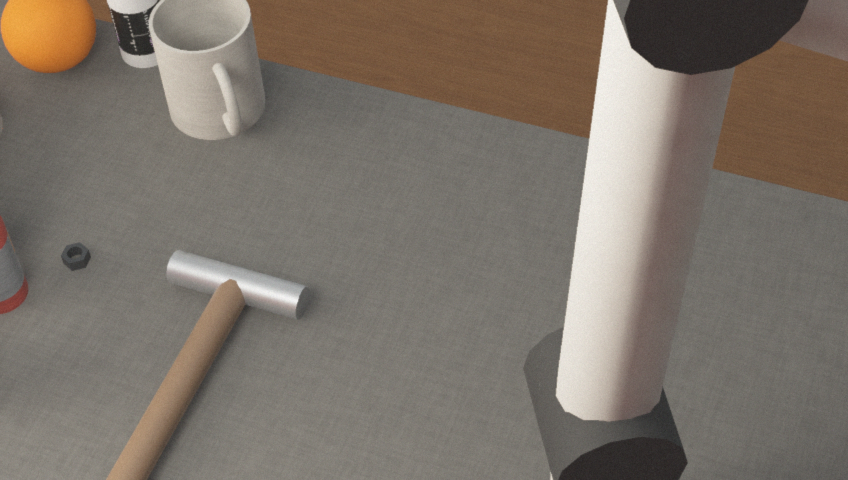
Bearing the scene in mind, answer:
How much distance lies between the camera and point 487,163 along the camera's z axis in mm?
1291

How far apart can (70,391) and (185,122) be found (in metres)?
0.27

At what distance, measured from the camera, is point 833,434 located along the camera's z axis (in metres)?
1.11

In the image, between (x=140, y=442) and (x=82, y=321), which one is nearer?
(x=140, y=442)

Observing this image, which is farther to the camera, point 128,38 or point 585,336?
point 128,38

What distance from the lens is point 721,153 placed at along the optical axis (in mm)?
2154

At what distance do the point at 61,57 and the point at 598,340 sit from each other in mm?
697

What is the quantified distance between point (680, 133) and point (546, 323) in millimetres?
505

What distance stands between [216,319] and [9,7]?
371mm

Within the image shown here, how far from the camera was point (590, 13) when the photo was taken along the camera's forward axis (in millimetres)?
2346

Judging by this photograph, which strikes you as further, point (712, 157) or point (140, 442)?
point (140, 442)

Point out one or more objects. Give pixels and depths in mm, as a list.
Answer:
- nut (74,251): 1243 mm

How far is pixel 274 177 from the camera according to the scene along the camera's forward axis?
1.29m

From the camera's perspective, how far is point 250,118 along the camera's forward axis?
132.3 cm

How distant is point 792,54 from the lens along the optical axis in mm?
2272

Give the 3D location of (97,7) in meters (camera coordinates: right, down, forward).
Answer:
(-0.505, -0.360, 2.403)

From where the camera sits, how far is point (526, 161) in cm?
129.0

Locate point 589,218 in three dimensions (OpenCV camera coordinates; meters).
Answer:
(0.081, -0.011, 0.762)
